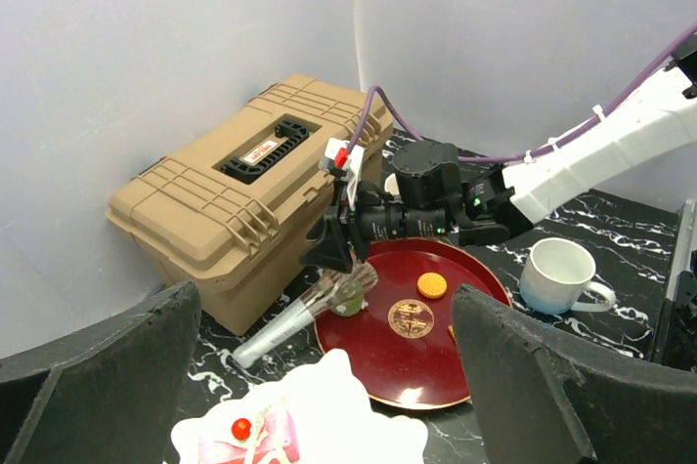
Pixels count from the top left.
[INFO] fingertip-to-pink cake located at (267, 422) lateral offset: left: 1.6 inches
